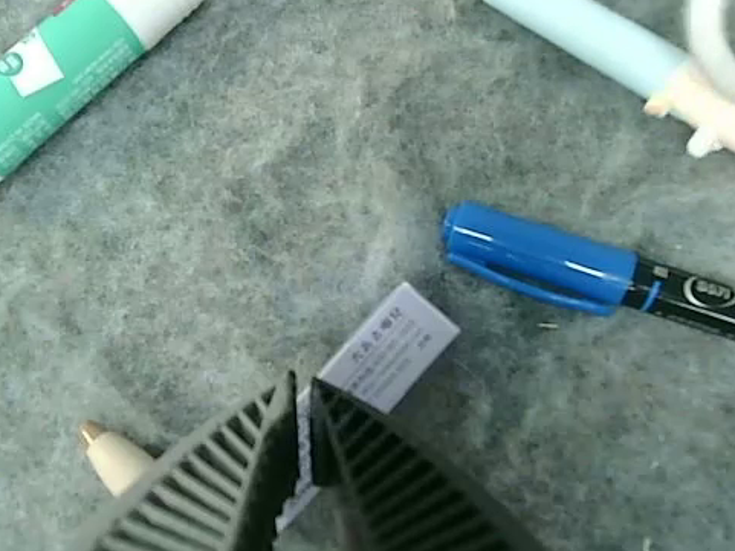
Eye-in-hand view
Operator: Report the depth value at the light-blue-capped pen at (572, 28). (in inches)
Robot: around 7 inches
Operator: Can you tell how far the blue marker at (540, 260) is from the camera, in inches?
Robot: around 6 inches
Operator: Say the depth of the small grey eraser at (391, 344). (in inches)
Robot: around 6 inches
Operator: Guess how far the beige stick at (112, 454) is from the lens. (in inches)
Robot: around 6 inches
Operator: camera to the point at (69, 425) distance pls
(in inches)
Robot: around 7 inches
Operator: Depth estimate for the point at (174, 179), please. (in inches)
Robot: around 7 inches
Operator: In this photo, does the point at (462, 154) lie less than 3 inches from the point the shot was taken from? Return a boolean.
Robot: false
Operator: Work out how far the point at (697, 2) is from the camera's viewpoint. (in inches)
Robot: around 6 inches
